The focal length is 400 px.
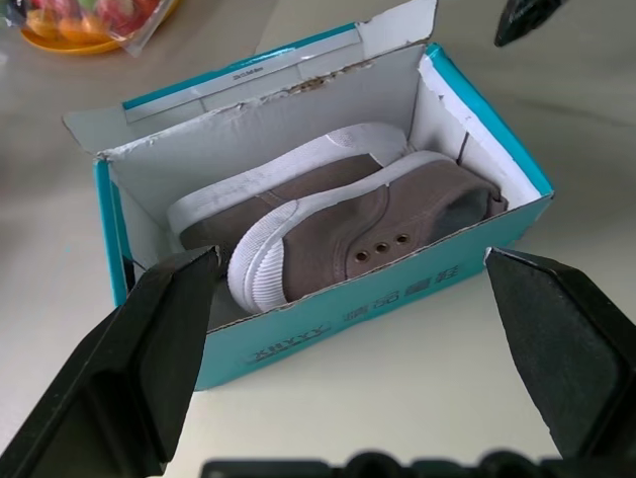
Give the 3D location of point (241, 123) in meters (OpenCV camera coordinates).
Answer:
(-0.047, -0.071, 0.246)

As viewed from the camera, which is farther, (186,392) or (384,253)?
(384,253)

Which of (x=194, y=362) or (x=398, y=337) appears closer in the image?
(x=194, y=362)

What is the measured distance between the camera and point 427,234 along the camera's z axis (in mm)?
218

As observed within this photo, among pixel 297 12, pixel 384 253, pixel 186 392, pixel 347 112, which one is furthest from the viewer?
pixel 297 12

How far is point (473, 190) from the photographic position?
218 millimetres

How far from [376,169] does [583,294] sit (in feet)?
0.606

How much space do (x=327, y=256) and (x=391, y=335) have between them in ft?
0.223

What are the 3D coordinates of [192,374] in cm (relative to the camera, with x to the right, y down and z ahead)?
(-2.6, 2.8, 8.2)

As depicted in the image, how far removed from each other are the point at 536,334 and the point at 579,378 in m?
0.014

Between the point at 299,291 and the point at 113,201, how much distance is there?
0.119m

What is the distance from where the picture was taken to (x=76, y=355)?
0.205ft

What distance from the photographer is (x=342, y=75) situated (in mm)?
242

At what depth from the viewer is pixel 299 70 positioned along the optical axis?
0.321 m

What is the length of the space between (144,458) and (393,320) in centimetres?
19.7

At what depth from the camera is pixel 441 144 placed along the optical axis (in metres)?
0.263

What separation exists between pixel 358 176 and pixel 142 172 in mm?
136

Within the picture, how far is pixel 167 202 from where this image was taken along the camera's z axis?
0.274m

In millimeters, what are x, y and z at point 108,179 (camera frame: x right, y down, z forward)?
(-122, -35, 232)

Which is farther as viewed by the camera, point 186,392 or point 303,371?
point 303,371

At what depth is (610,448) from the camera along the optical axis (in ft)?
0.210

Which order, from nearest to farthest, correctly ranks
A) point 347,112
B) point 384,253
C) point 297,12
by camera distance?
point 384,253 → point 347,112 → point 297,12

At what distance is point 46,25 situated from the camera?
0.419 m
